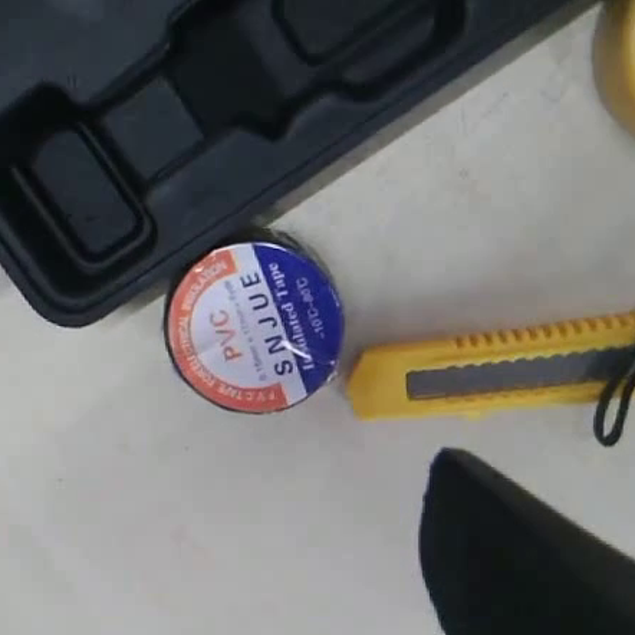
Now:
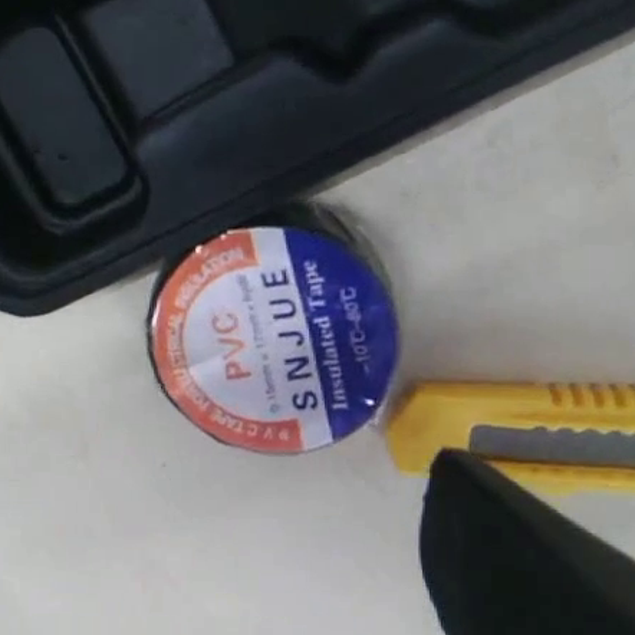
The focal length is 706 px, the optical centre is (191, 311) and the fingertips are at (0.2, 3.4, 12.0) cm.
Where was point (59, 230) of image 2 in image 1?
[92, 271]
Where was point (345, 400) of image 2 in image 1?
[311, 361]
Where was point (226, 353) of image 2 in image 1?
[222, 340]
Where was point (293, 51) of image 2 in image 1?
[242, 125]
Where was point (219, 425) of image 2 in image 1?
[224, 396]
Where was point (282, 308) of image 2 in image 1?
[258, 301]
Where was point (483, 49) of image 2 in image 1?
[359, 109]
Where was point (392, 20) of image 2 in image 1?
[302, 98]
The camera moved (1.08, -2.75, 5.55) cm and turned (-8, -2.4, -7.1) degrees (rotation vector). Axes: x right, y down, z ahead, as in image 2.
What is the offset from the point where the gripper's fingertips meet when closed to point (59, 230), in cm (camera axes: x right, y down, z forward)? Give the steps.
In image 1: (92, 271)
Lens distortion: small
Corrected for the turn = (92, 271) rotated by (8, 2.4, 7.1) degrees = (132, 161)
Disparity in x = 132 − 59 = 73 px
Pixels from centre = 132 − 191 = -59 px
Depth = (focal length × move right − pixels from centre × move ahead) ÷ disparity = (706 × 1.08 − (-59) × 5.55) ÷ 73 = (762.48 − (-327.45)) ÷ 73 = 1089.93 ÷ 73 = 14.9 cm
Right of the camera = (x − centre x) × depth ÷ focal length = (59 − 191) × 14.9 ÷ 706 = -2.8 cm
Down from the camera = (y − centre y) × depth ÷ focal length = (230 − 311) × 14.9 ÷ 706 = -1.7 cm
From the fingertips = (right, down, depth) − fingertips = (-2.8, -1.7, 14.9) − (0.2, 3.4, 12.0) = (-3.0, -5.1, 2.9) cm
Between the fingers? no
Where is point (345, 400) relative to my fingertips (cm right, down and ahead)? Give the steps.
In image 1: (311, 361)
Lens distortion: small
Corrected for the turn = (311, 361) rotated by (8, 2.4, 7.1) degrees = (340, 279)
Disparity in y = 279 − 400 = -121 px
Pixels from centre = 279 − 311 = -32 px
Depth = (focal length × move down − pixels from centre × move ahead) ÷ disparity = (706 × (-2.75) − (-32) × 5.55) ÷ (-121) = (-1941.5 − (-177.6)) ÷ (-121) = -1763.9 ÷ (-121) = 14.6 cm
Right of the camera = (x − centre x) × depth ÷ focal length = (345 − 191) × 14.6 ÷ 706 = 3.2 cm
Down from the camera = (y − centre y) × depth ÷ focal length = (400 − 311) × 14.6 ÷ 706 = 1.8 cm
From the fingertips = (right, down, depth) − fingertips = (3.2, 1.8, 14.6) − (0.2, 3.4, 12.0) = (3.0, -1.6, 2.6) cm
Between the fingers? no
